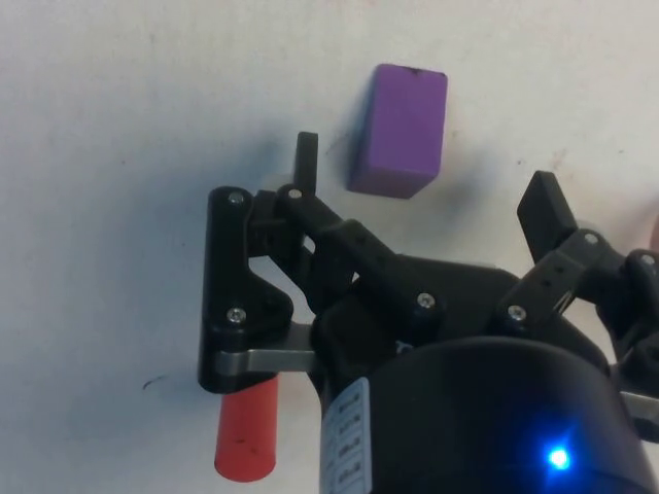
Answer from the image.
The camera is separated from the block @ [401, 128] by 24.0 centimetres.
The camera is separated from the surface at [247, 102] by 25.0 centimetres.
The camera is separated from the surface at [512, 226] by 29.5 centimetres.
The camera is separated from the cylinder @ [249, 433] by 29.2 centimetres.
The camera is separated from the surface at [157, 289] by 30.5 centimetres.
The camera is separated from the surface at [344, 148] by 26.5 centimetres.
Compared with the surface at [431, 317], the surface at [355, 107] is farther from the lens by 12.0 centimetres.
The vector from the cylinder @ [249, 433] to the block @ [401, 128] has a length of 15.5 centimetres.
